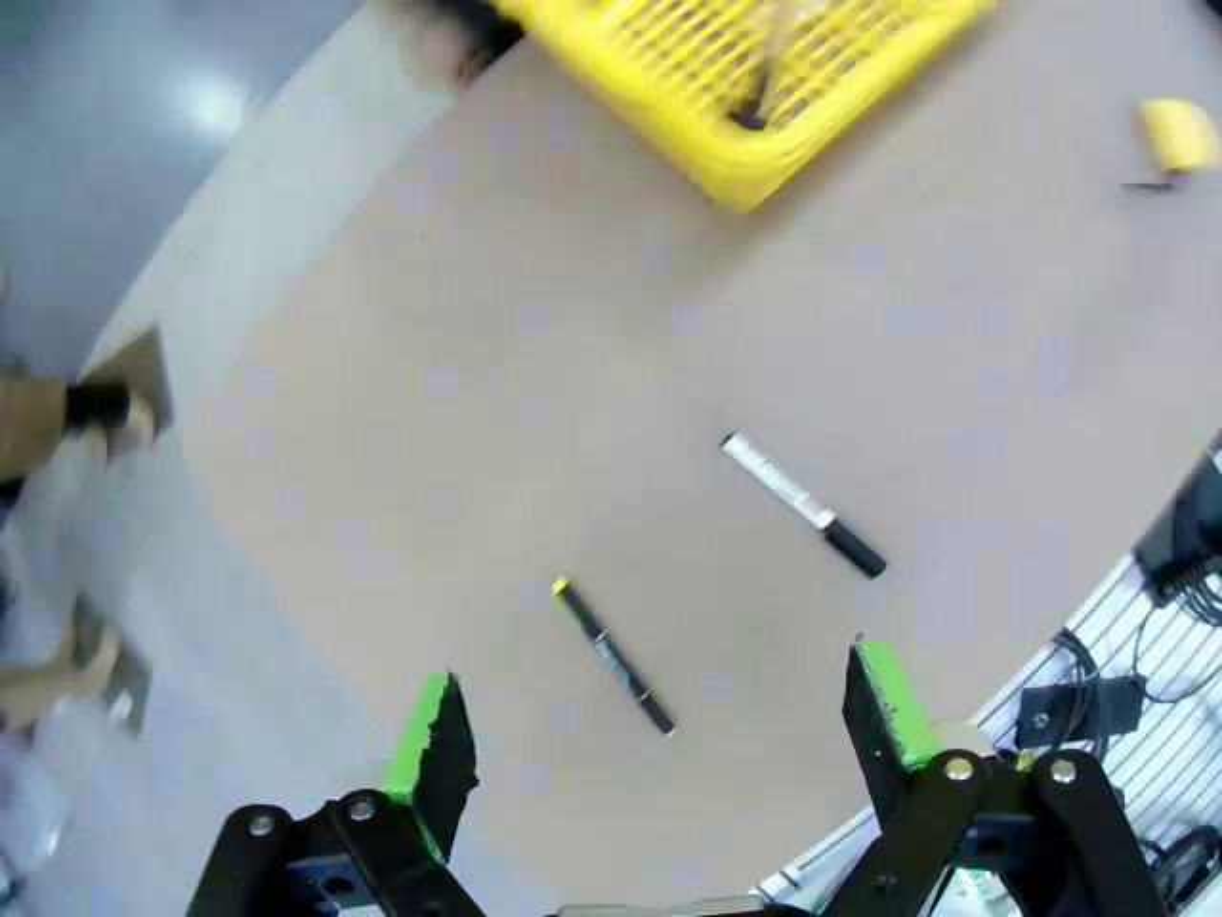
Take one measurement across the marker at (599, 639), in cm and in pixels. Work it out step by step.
Actual size ≈ 13.7 cm
Edge pixels: (555, 580), (670, 735)
Size in the image = √((670 - 555)² + (735 - 580)²) = 193 px
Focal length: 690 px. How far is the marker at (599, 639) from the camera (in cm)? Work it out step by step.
Distance = focal length × actual size / size in the image = 690 × 13.7 / 193 = 49.0 cm
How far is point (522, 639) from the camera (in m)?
0.479
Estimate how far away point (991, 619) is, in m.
0.425
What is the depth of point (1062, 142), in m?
0.397
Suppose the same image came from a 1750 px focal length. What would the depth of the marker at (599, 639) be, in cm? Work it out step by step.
Distance = focal length × actual size / size in the image = 1750 × 13.7 / 193 = 124.2 cm
